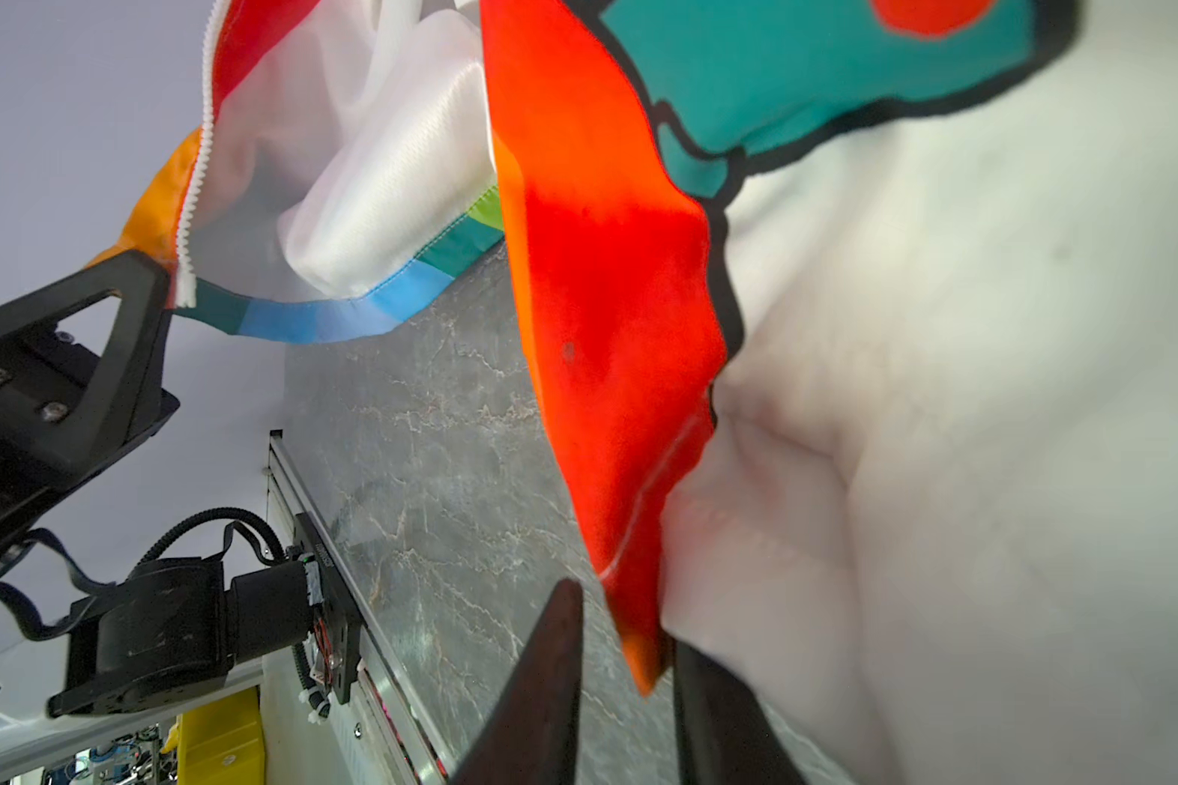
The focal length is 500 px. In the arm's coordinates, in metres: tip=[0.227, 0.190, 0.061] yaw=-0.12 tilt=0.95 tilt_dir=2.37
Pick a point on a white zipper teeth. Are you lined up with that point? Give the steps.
White zipper teeth: at (185, 296)
Spot straight below the gripper: (767, 538)
Gap right in the picture ~ -0.209 m
Gap up in the picture ~ 0.068 m
Picture right, in the arm's axes = (cos(yaw), sin(yaw)) = (cos(-0.12), sin(-0.12)) = (0.993, -0.120)
Picture up, in the arm's axes = (-sin(yaw), cos(yaw)) = (0.120, 0.993)
Move = gap right * picture right + gap up * picture up = -0.209 * (0.993, -0.120) + 0.068 * (0.120, 0.993) = (-0.199, 0.093) m
New position = tip + move = (0.227, 0.190) + (-0.199, 0.093) = (0.028, 0.283) m
Distance to move = sqrt((-0.199)**2 + 0.093**2) = 0.220 m
Lined up (within 0.02 m)? 0.220 >= 0.02, so no
